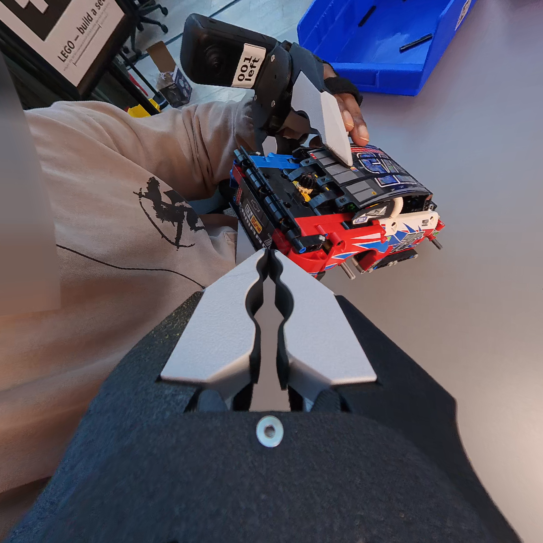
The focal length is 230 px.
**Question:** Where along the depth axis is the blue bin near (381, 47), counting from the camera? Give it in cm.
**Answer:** 41.9 cm

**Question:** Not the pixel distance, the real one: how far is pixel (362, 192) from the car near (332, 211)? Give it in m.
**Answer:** 0.026 m

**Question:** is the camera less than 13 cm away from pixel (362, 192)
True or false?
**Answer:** false

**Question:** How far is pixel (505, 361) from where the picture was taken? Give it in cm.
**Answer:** 23.3 cm

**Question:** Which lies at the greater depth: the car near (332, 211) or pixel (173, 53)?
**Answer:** pixel (173, 53)

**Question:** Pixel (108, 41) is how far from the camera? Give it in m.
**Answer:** 0.506 m

